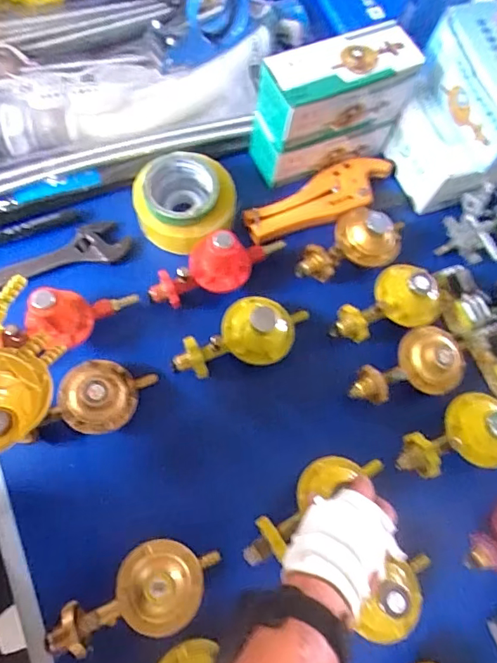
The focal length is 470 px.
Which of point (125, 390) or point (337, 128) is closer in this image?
point (125, 390)

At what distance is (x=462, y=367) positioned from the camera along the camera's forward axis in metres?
0.566

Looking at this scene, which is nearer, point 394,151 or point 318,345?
point 318,345

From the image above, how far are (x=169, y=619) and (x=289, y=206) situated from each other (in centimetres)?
50.1

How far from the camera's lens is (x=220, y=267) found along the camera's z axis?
0.554 metres

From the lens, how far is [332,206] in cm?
64.4

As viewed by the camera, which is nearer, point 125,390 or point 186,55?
point 125,390

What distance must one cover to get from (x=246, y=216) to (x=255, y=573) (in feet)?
1.413

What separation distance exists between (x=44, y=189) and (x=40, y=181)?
14 millimetres

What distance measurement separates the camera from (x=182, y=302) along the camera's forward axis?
22.56 inches

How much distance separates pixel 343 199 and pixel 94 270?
34.4 centimetres

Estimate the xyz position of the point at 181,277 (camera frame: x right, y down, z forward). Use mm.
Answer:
(-80, -65, 569)

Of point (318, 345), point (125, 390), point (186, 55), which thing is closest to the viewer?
point (125, 390)

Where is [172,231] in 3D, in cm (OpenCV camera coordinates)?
(-9.5, -12.6, 59.5)

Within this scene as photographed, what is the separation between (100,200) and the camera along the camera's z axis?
62.7 cm

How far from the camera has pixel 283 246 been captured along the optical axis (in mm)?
623

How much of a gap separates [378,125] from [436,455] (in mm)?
437

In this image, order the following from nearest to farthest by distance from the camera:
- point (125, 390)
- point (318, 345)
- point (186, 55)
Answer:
point (125, 390), point (318, 345), point (186, 55)

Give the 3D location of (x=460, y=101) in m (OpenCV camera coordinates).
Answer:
(0.267, -0.289, 0.596)

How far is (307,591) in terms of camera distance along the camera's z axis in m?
0.341

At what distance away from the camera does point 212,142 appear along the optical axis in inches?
26.36

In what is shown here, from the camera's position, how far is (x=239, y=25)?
0.698 meters

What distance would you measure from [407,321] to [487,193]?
0.225 m
